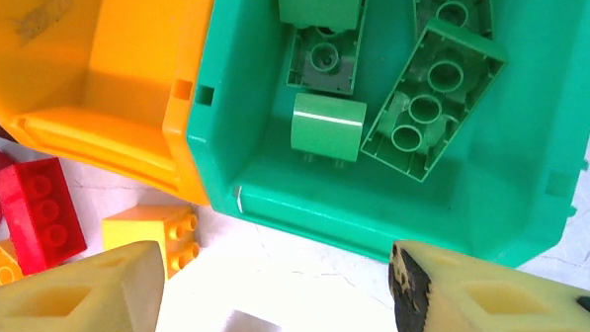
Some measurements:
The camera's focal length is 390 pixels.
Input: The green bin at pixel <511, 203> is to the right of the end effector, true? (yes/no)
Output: Yes
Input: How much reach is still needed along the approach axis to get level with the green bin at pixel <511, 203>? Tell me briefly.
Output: Estimated 3.3 cm.
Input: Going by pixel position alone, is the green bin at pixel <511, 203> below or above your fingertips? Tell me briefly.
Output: In the image, the green bin at pixel <511, 203> is above the fingertips.
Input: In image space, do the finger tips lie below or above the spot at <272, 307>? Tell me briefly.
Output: The finger tips appear above the spot at <272, 307> in the camera image.
